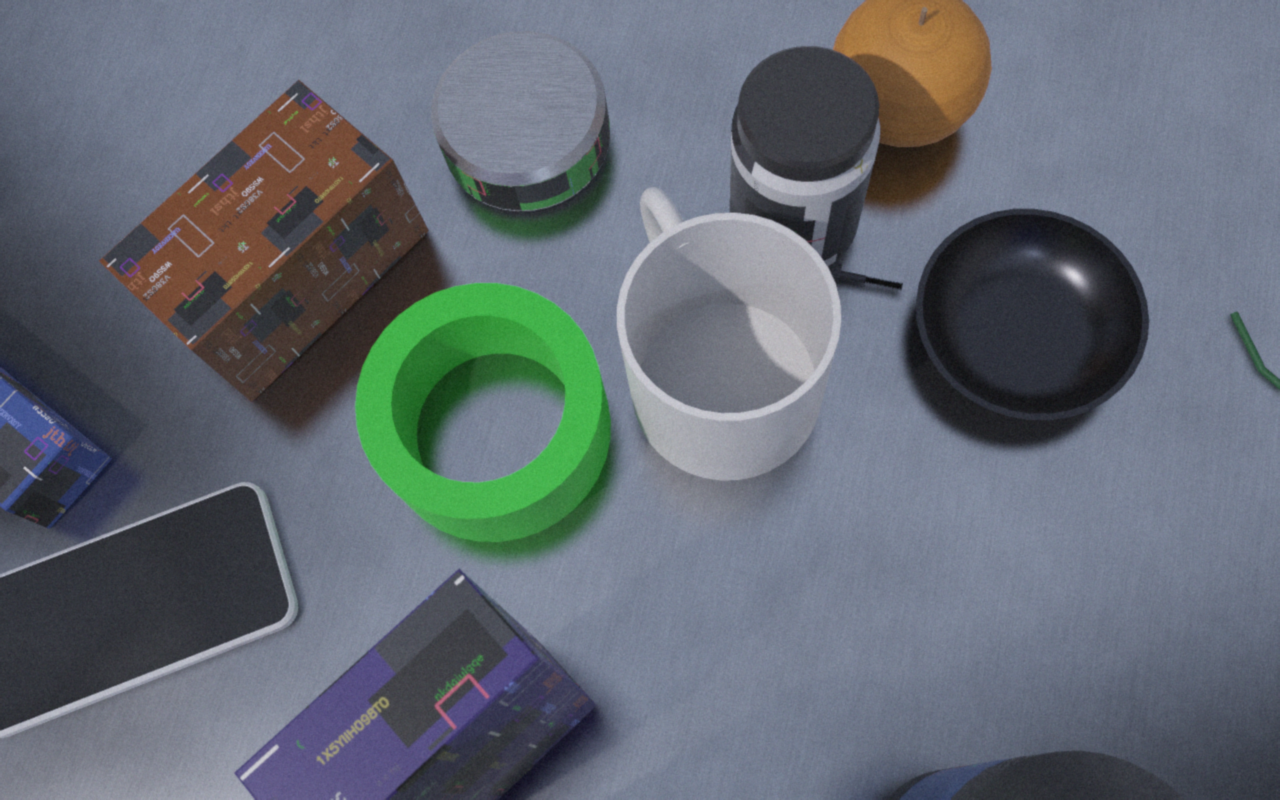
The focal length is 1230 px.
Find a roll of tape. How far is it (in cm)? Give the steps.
Position in the image: (456, 341)
Edges: (395, 320), (581, 500)
Span in the image = √((581 - 395)² + (500 - 320)²) = 259 px
Physical span ≈ 11.5 cm
Distance = focal length · physical span / span in the image = 1230 · 11.5 / 259 = 54.6 cm
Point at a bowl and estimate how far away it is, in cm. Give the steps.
Position in the image: (1032, 314)
Edges: (916, 314), (1148, 314)
Span in the image = 1148 - 916 = 232 px
Physical span ≈ 10.3 cm
Distance = focal length · physical span / span in the image = 1230 · 10.3 / 232 = 54.6 cm
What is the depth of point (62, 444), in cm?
54.6
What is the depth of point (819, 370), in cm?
48.0
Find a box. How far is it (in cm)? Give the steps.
Position in the image: (271, 240)
Edges: (173, 332), (371, 141)
Span in the image = √((371 - 173)² + (332 - 141)²) = 275 px
Physical span ≈ 11.9 cm
Distance = focal length · physical span / span in the image = 1230 · 11.9 / 275 = 53.2 cm
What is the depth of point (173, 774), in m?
0.537
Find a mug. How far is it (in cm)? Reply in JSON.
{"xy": [726, 339], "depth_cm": 58.0}
